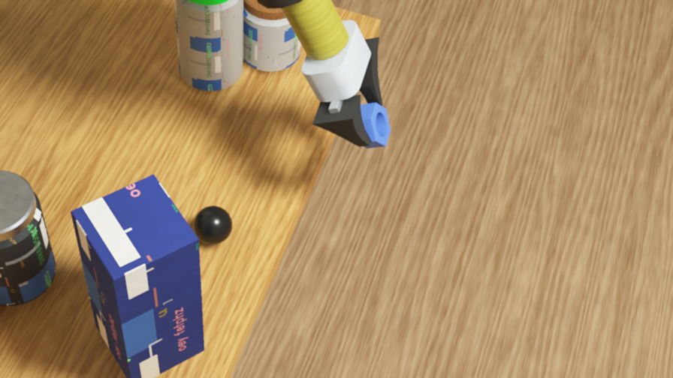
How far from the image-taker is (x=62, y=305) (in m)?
0.998

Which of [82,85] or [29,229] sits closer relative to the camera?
[29,229]

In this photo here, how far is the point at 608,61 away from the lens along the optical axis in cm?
215.1

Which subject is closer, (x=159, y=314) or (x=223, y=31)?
(x=159, y=314)

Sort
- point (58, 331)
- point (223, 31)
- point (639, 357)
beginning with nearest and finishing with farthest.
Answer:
point (58, 331) < point (223, 31) < point (639, 357)

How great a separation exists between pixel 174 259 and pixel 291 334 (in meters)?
0.899

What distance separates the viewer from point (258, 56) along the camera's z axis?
1.180 metres

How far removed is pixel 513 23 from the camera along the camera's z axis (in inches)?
86.53

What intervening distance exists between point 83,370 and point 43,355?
0.136 ft

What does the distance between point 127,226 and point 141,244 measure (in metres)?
0.021

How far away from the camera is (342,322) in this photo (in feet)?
5.667

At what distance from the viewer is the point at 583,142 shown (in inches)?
79.20

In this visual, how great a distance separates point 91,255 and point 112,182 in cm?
26.4

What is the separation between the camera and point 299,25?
0.893m

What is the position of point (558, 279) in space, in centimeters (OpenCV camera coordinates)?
(39.2, 16.0, 181.4)

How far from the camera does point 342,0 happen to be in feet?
7.217

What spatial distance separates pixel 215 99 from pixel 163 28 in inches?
5.10

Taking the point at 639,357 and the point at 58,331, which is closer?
the point at 58,331

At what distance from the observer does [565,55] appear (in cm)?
215.1

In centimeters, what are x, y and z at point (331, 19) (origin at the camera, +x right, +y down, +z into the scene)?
(-0.4, -14.8, 89.8)

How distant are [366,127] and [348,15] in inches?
13.03

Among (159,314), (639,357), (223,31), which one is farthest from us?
(639,357)

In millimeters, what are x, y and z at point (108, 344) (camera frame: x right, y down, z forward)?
(-215, 147, 967)
